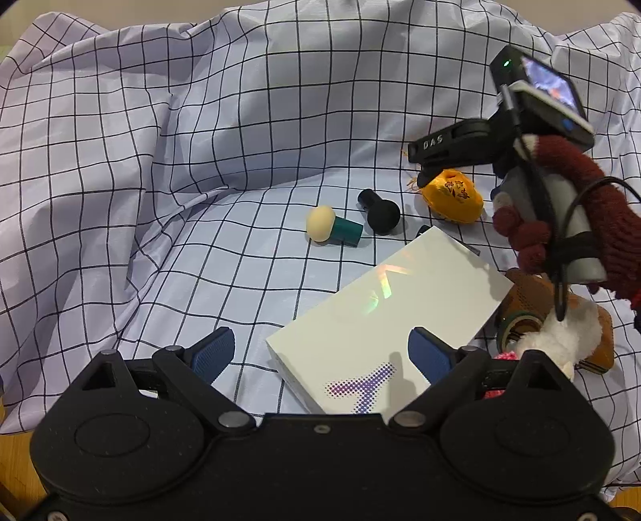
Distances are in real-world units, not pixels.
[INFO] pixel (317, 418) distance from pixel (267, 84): 31.7 cm
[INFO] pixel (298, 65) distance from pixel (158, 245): 24.6 cm
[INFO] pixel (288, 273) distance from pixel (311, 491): 25.2 cm
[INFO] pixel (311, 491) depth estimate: 4.0 cm
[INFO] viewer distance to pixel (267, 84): 27.6 cm
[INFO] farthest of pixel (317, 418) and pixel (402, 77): pixel (402, 77)
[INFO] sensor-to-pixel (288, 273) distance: 28.9 cm
